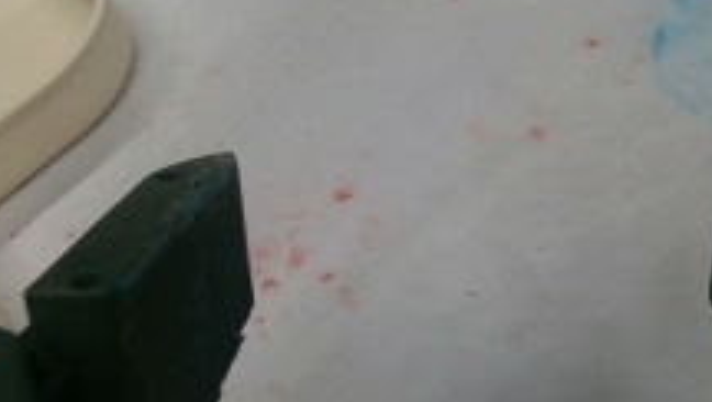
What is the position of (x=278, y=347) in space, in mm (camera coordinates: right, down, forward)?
(-15, 30, 147)

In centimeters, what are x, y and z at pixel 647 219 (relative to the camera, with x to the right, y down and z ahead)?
(5.8, 0.4, 13.6)

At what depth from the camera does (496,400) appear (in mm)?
125

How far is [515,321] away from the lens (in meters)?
0.13

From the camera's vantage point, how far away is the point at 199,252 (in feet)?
0.30

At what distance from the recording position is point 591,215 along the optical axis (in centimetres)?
14.1

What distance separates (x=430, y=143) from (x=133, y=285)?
0.10 m

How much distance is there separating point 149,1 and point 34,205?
7.7cm

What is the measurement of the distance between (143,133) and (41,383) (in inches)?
5.17

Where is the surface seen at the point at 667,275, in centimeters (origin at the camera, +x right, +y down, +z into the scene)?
(5.9, 1.4, 12.8)

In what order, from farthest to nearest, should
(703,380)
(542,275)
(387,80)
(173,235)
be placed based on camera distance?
(387,80) > (542,275) > (703,380) > (173,235)

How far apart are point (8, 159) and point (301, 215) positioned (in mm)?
81

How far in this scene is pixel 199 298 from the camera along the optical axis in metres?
0.09

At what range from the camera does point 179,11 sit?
8.94 inches

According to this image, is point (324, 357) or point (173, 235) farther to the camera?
point (324, 357)

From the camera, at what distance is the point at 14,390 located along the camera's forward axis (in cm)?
7.0

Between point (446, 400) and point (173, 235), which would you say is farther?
point (446, 400)

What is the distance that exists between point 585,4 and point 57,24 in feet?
0.53

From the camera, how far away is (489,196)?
15.2 cm

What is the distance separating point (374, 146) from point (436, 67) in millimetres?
27

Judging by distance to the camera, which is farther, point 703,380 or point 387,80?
point 387,80

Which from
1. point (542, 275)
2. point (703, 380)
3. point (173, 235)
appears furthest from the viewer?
point (542, 275)

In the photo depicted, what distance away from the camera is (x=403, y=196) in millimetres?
159
